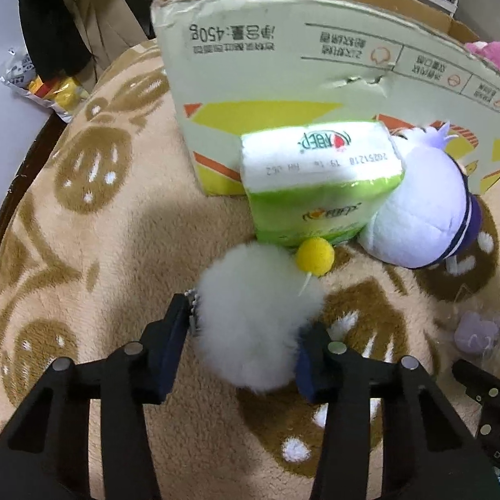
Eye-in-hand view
I'd like the distance from the camera to the green pack.
=> 2.7 in.
will need to grip the white puff, how wide is it
=> 1.8 in.
Camera distance of the blanket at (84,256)?
=> 6.4 in.
What is the direct line distance between the box at (279,72) and the green pack at (320,182)?
=> 1.6 in.
